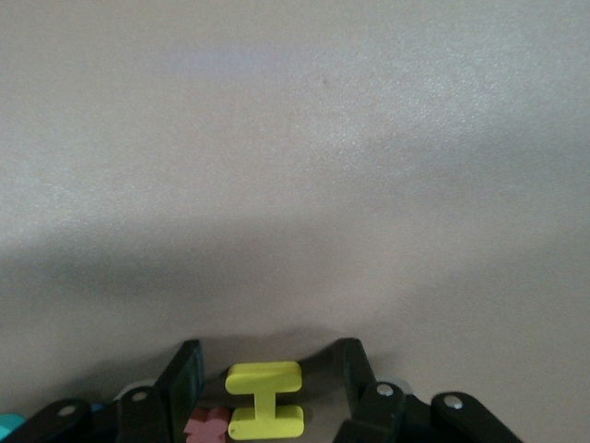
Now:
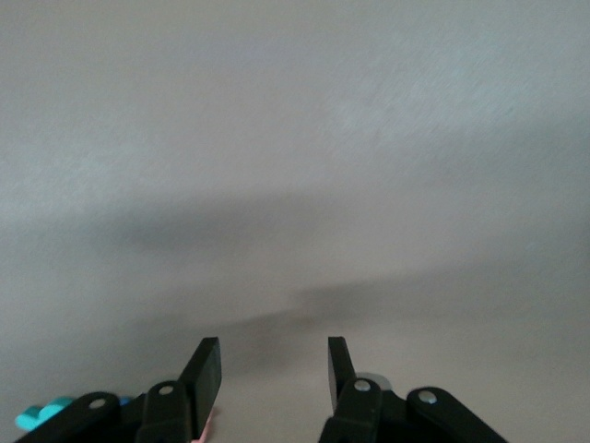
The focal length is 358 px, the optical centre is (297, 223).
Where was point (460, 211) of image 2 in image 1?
[569, 88]
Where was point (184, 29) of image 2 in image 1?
out of view
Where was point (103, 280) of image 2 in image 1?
[66, 228]
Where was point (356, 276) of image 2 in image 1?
[430, 193]
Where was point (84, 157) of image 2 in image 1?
[28, 46]
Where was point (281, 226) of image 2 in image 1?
[320, 127]
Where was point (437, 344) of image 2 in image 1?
[549, 284]
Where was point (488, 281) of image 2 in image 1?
out of view
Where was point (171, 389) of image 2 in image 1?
on the gripper
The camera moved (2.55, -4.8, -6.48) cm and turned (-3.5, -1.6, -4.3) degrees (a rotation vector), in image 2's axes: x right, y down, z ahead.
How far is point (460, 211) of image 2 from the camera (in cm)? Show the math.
In image 1: (569, 88)
Lens distortion: small
Without the rotation = (569, 88) rotated by (3.5, 1.6, 4.3) degrees = (603, 81)
Shift in x = 603 − 460 = 143 px
Pixels from centre = 603 − 297 = 306 px
Depth = (focal length × move right − pixels from centre × move ahead) ÷ shift = (358 × 2.55 − 306 × (-6.48)) ÷ 143 = (912.9 − (-1982.88)) ÷ 143 = 2895.78 ÷ 143 = 20.3 cm
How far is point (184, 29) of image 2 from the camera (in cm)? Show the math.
In image 1: out of view, so can't triangulate
Depth ≈ 19.0 cm
